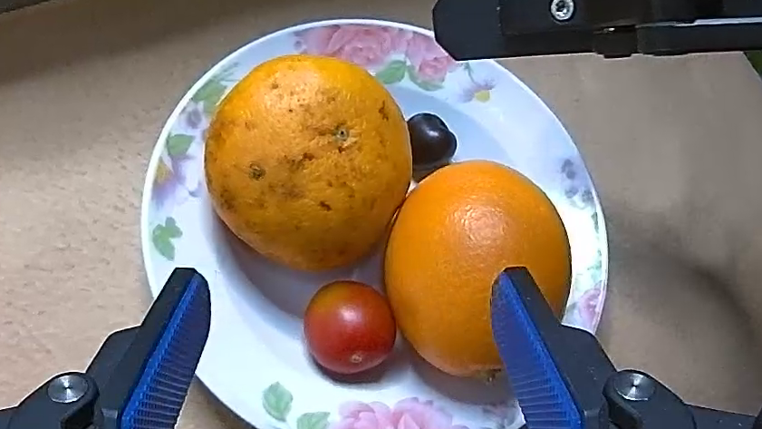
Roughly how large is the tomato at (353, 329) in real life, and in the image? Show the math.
Real size ≈ 3.2 cm
Edge pixels: (303, 329), (397, 329)
Size in the image = 397 - 303 = 94 px
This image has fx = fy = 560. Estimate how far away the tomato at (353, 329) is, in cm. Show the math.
Distance from the camera = focal length · real size / size in the image = 560 · 3.2 / 94 = 19.1 cm
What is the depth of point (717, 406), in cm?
21.0
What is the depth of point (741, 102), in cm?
33.1
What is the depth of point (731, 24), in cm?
6.7
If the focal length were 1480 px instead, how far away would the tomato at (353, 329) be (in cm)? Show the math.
Distance from the camera = focal length · real size / size in the image = 1480 · 3.2 / 94 = 50.4 cm
